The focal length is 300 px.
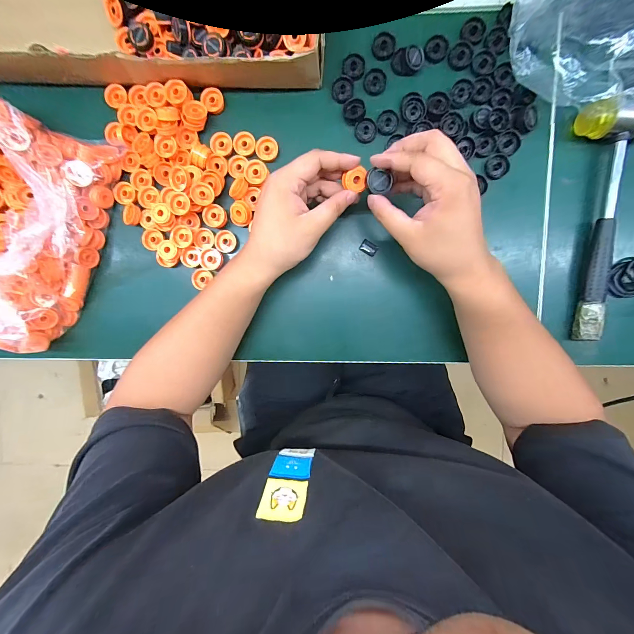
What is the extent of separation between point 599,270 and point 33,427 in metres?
1.91

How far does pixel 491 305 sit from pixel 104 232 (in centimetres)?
44.3

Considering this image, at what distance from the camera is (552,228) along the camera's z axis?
0.35 metres

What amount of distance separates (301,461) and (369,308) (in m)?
0.19

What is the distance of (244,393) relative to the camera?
55.3cm

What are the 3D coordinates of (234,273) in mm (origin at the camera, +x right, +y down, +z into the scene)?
(-83, -43, 299)

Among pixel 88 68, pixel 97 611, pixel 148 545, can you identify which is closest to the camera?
pixel 97 611

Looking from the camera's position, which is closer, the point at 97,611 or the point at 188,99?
the point at 97,611

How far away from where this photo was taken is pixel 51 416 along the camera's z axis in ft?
4.23

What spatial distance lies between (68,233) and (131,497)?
299 mm

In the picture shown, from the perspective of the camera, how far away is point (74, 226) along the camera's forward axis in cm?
34.7

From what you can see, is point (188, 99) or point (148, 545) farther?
point (188, 99)

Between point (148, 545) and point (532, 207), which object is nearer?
point (148, 545)

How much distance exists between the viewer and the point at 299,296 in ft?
1.22

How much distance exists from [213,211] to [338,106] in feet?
0.61

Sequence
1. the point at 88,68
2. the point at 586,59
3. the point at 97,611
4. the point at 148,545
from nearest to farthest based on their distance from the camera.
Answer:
1. the point at 97,611
2. the point at 148,545
3. the point at 586,59
4. the point at 88,68

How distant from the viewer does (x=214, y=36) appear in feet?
1.04

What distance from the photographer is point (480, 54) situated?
1.088 feet

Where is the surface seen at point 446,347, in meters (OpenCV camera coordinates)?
(0.155, 0.037, 0.359)

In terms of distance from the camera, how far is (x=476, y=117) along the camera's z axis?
13.10 inches

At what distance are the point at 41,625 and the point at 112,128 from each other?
437 mm

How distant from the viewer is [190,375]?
32.9cm

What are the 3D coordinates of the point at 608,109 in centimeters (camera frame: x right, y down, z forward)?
(29.7, -21.1, 30.5)
